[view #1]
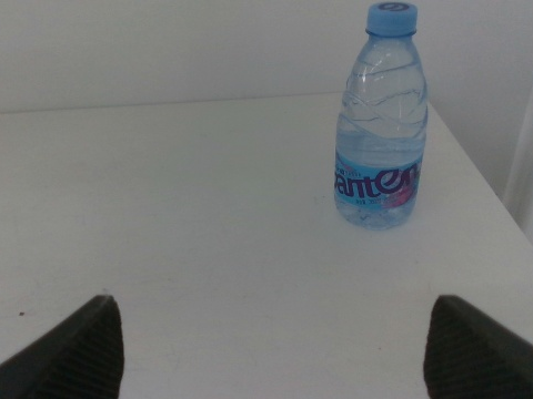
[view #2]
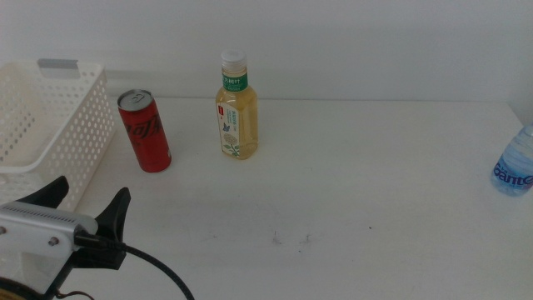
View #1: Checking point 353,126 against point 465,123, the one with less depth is point 353,126.
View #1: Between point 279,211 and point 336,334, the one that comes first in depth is point 336,334.
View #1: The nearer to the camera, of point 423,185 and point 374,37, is point 374,37.
